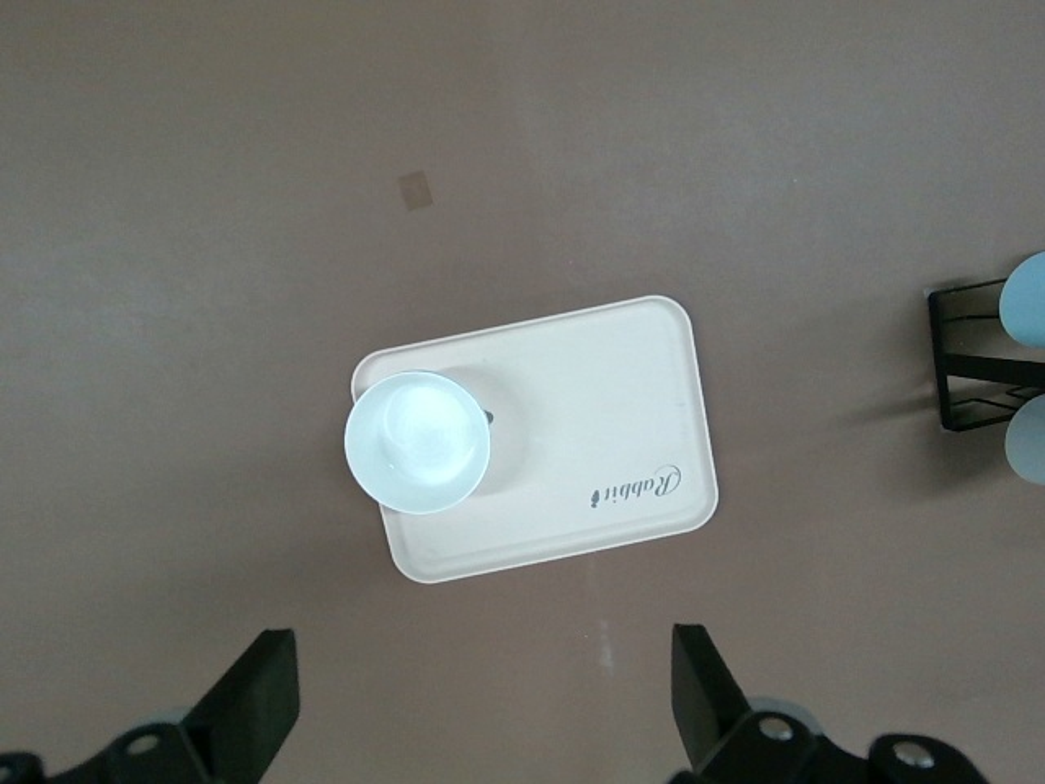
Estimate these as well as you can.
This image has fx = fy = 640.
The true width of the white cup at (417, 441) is 11.8 centimetres.
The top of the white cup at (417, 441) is 4.7 centimetres above the tabletop.
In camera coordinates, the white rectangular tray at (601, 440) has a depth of 57.7 centimetres.
